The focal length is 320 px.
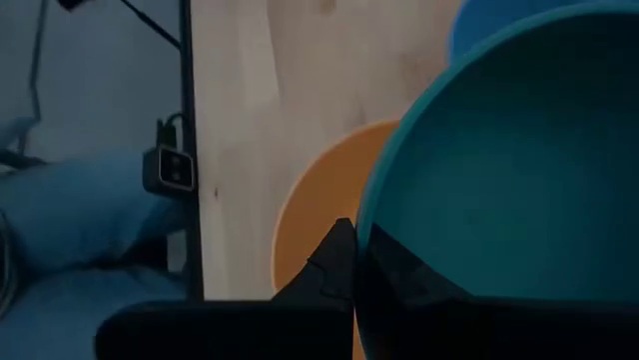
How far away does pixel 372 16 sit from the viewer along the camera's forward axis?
334mm

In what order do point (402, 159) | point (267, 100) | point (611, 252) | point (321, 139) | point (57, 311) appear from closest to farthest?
point (402, 159), point (611, 252), point (321, 139), point (267, 100), point (57, 311)

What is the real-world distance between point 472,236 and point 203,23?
0.450 metres

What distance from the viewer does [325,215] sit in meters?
0.224

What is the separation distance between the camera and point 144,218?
57.3 cm

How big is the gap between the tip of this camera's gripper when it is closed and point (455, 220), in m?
0.045

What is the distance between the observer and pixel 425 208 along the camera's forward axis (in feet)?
0.395

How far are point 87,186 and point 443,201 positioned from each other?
62.2 centimetres

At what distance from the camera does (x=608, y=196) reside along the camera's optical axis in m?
0.132

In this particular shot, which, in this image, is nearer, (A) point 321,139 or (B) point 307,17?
(A) point 321,139

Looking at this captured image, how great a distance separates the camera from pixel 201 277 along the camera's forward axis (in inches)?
13.11

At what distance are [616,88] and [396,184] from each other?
9.0 cm

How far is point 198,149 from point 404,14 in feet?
0.886

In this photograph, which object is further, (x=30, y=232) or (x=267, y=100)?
(x=30, y=232)

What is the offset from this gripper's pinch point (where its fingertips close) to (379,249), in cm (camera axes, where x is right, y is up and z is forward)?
(0.4, 0.1, -2.8)

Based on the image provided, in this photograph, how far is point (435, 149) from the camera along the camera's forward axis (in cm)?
11.6

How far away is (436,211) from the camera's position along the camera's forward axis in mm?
122

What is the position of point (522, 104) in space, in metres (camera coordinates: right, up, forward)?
(0.074, 0.028, 0.118)

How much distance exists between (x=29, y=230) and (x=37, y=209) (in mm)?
37

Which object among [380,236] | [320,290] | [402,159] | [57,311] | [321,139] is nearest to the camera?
[320,290]

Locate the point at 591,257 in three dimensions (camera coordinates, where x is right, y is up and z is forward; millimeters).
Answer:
(113, -32, 135)

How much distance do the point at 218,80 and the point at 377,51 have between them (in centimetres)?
20.0

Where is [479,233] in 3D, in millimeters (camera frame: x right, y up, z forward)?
(63, -21, 130)

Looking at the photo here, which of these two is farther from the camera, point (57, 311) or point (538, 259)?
point (57, 311)

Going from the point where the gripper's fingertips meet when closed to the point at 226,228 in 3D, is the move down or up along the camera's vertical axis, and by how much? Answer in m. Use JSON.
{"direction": "down", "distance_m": 0.031}

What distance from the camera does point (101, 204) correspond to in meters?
0.551

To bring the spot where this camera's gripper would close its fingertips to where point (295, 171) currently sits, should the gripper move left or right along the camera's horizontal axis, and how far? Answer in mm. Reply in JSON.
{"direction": "left", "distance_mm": 38}
